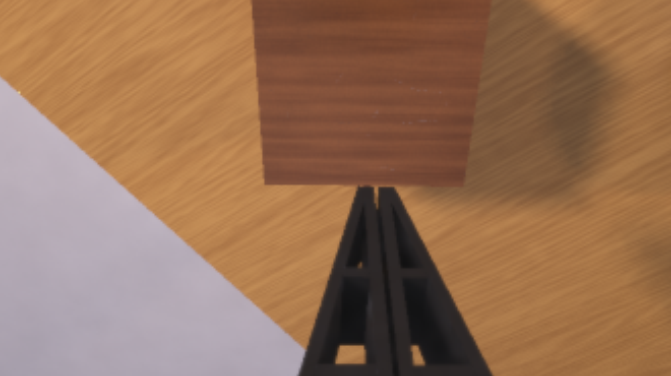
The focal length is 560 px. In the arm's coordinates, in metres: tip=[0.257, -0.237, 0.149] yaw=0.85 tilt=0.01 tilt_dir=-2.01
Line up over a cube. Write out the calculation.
Cube: at (367, 59)
Where the gripper would land: (365, 98)
Offset right in the picture ~ 0.000 m
Offset up in the picture ~ 0.012 m
Picture right, in the arm's axes = (cos(yaw), sin(yaw)) = (cos(0.85), sin(0.85)) = (0.660, 0.751)
Picture up, in the arm's axes = (-sin(yaw), cos(yaw)) = (-0.751, 0.660)
Move = offset right * picture right + offset up * picture up = 0.000 * (0.660, 0.751) + 0.012 * (-0.751, 0.660) = (-0.009, 0.008) m
Target = tip + move = (0.257, -0.237) + (-0.009, 0.008) = (0.248, -0.229) m
Distance to move = sqrt((-0.009)**2 + 0.008**2) = 0.012 m
Lined up to begin with (within 0.02 m)? 0.012 < 0.02, so yes
